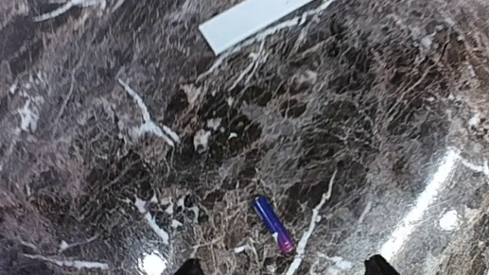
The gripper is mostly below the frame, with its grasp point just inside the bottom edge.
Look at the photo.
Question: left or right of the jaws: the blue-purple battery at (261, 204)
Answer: left

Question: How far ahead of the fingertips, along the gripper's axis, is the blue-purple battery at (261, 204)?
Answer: 4.1 inches

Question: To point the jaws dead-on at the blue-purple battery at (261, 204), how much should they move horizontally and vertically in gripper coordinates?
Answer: left: 0.6 inches, down: 2.5 inches

